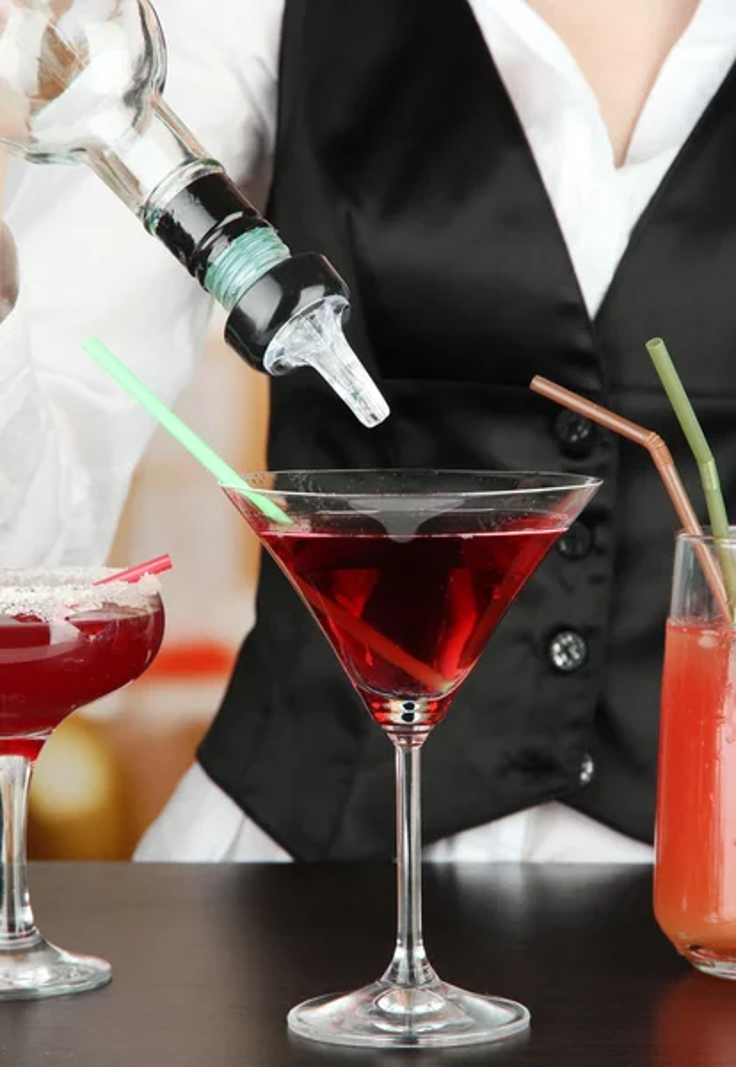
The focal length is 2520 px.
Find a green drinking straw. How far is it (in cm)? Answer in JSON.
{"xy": [182, 431], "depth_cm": 77.8}
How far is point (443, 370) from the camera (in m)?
1.103
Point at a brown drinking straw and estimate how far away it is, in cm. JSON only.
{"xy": [660, 465], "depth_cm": 80.3}
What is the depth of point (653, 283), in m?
1.078
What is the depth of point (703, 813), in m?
0.790
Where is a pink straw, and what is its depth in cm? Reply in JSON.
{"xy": [139, 571], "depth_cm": 83.3}
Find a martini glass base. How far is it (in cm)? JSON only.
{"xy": [408, 1018], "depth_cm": 75.1}
